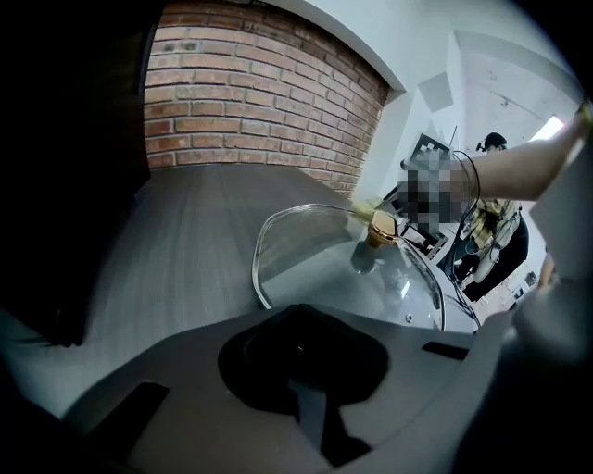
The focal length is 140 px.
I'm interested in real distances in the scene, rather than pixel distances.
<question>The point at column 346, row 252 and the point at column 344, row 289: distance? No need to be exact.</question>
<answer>3 inches</answer>
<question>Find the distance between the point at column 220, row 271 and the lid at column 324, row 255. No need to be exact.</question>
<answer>5 inches</answer>
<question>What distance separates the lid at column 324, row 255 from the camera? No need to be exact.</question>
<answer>8 inches</answer>
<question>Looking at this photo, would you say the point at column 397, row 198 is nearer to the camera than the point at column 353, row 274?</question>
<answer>nope</answer>
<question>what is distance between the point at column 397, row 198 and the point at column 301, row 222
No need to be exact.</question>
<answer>7 inches</answer>
